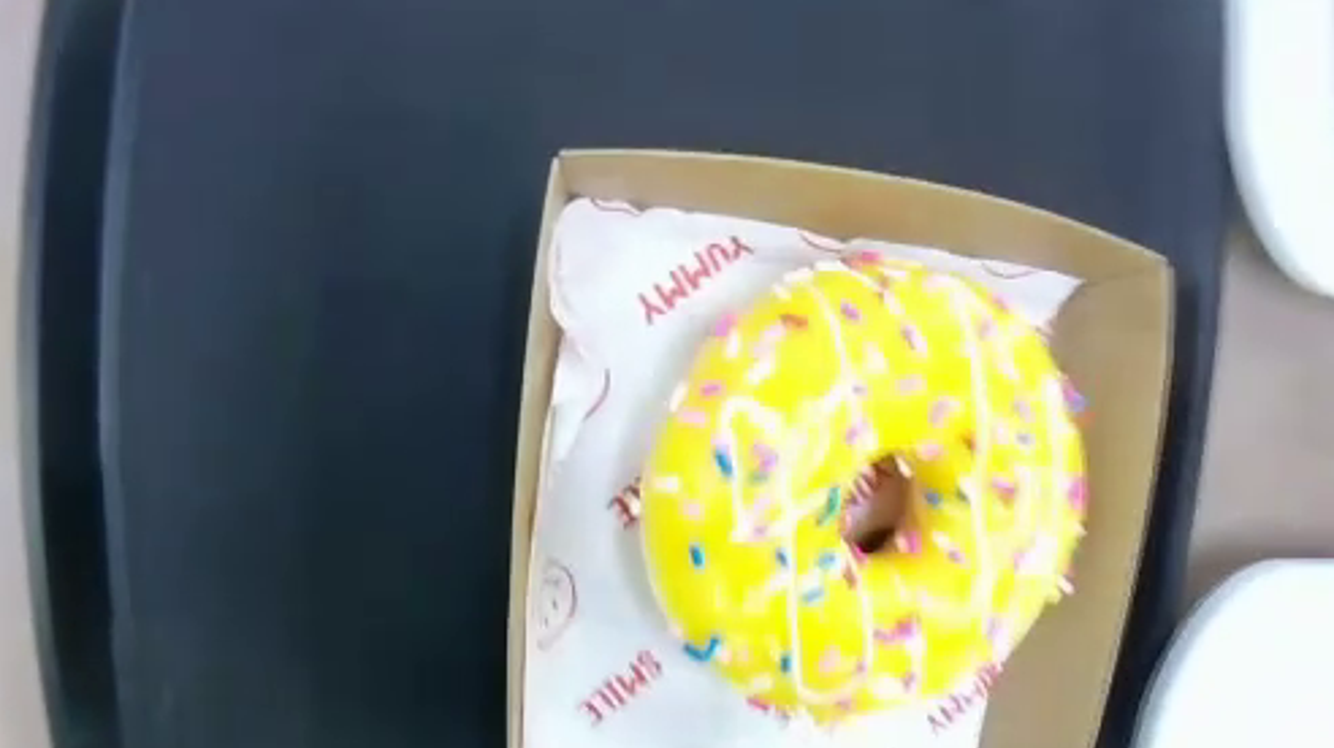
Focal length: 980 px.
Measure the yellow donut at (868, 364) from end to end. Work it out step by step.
Real span ≈ 8.6 cm
Edge pixels: (818, 267), (905, 700)
Span in pixels = √((905 - 818)² + (700 - 267)²) = 442 px
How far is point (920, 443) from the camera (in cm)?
17.7
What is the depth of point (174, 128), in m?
0.164
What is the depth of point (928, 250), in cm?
19.5
